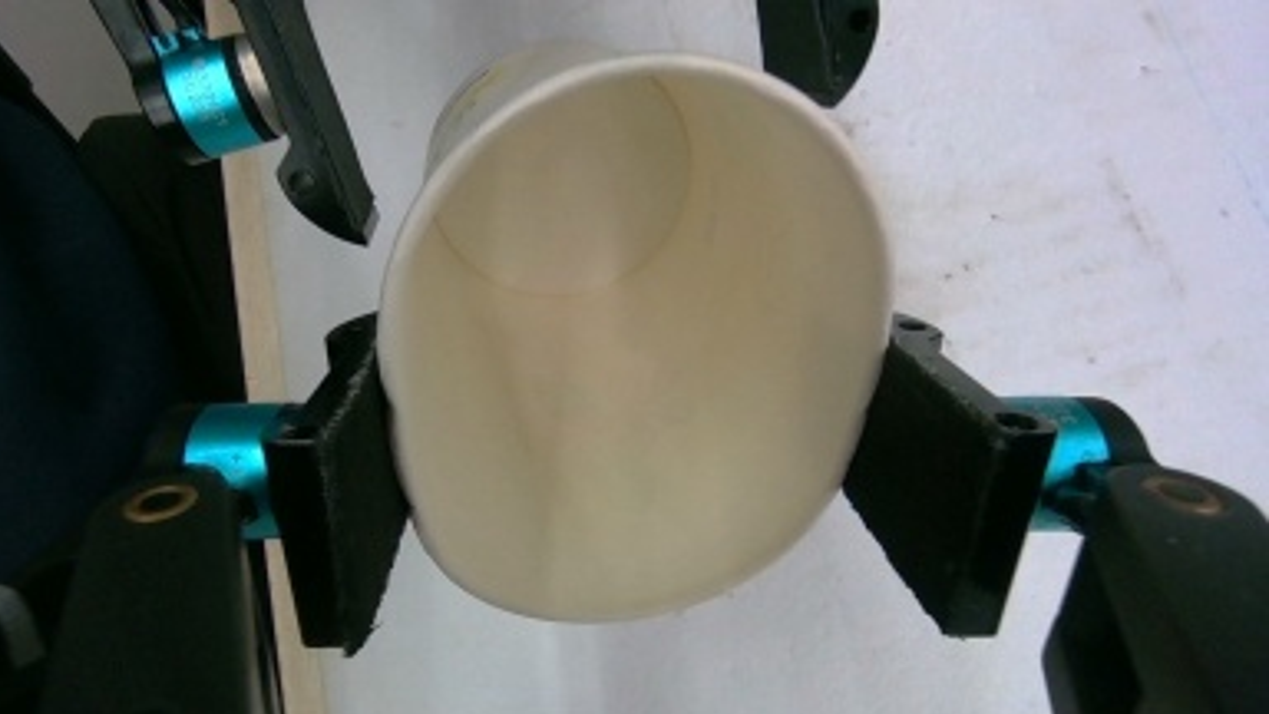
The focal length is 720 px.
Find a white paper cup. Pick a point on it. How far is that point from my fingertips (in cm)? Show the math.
Where the fingertips would meet: pixel (624, 437), depth: about 11.2 cm
White paper cup: pixel (632, 318), depth: about 13.3 cm
Forward = object depth - fingertip depth = 13.3 - 11.2 = 2.1 cm
Right of the fingertips: about 0.3 cm
Down from the fingertips: about -2.1 cm
Distance = sqrt(forward^2 + right^2 + down^2) = sqrt(2.1^2 + 0.3^2 + (-2.1)^2) = 3.0 cm
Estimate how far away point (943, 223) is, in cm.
21.7
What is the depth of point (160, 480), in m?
0.068
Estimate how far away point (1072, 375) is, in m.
0.206
